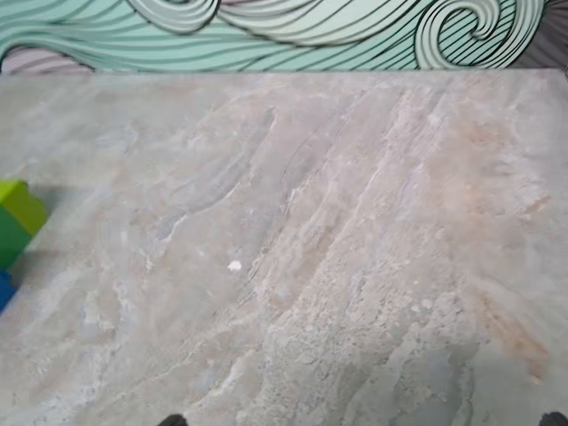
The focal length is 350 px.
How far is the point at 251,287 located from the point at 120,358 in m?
0.076

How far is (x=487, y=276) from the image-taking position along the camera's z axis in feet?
0.667

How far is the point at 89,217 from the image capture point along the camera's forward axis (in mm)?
291

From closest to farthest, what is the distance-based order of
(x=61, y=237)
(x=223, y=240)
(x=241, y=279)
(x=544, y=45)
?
(x=241, y=279), (x=223, y=240), (x=61, y=237), (x=544, y=45)

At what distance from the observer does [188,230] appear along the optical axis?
268 millimetres

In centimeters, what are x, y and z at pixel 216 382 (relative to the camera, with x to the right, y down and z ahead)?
(-3.3, 8.3, 19.0)

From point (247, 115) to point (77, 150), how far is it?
0.148 m

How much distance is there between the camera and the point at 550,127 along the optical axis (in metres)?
0.296

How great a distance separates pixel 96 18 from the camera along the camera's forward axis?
18.45 inches

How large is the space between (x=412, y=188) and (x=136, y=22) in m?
0.378

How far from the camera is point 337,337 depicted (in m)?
0.195

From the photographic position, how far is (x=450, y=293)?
20.0 cm

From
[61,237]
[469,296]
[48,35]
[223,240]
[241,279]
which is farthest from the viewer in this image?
[48,35]

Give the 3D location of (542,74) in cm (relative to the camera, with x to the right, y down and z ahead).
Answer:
(29.5, -15.0, 36.1)

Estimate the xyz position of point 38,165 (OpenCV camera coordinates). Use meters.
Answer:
(-0.197, -0.035, 0.344)

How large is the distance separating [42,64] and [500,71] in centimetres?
55.2

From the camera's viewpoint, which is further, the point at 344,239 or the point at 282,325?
the point at 344,239

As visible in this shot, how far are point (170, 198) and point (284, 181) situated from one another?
0.086 meters

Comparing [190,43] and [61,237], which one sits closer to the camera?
[61,237]

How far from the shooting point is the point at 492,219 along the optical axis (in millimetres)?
233

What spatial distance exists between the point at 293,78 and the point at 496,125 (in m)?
0.221

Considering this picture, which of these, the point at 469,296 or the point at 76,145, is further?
the point at 76,145

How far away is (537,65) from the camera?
405 mm
